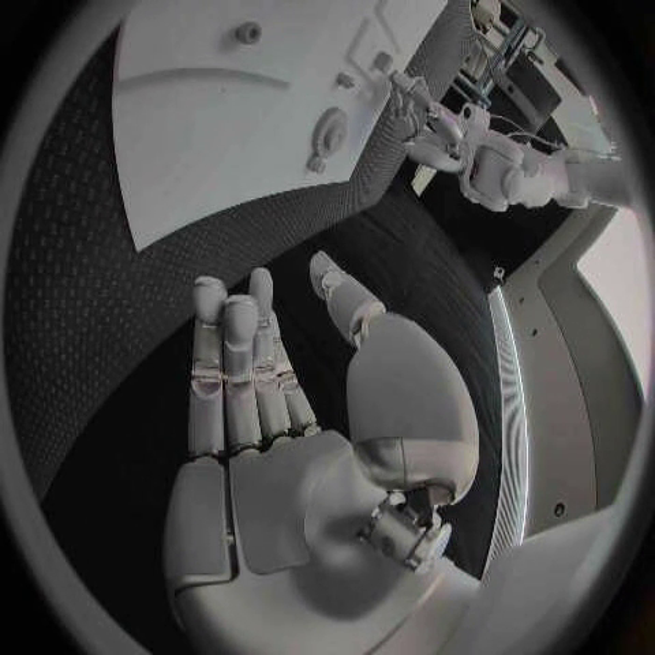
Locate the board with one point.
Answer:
(206, 137)

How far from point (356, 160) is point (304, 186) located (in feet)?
0.422

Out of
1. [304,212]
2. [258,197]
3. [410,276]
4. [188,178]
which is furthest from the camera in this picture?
[410,276]

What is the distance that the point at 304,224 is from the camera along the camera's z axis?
326 millimetres

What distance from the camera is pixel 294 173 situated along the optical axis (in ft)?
0.666

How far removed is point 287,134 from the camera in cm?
15.4

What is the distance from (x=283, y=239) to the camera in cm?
30.0

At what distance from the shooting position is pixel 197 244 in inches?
6.54

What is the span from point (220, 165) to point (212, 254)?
0.293 feet

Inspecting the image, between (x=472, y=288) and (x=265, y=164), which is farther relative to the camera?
(x=472, y=288)

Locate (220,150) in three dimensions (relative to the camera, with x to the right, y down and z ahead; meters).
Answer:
(-0.087, -0.121, 0.117)

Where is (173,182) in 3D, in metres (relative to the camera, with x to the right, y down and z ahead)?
(-0.119, -0.093, 0.103)

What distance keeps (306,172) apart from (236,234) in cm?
11.3

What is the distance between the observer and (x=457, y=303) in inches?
55.17

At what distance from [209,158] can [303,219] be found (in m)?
0.208

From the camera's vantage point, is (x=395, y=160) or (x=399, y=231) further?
(x=399, y=231)

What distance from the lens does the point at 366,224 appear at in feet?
3.739

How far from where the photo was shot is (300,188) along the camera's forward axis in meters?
0.247
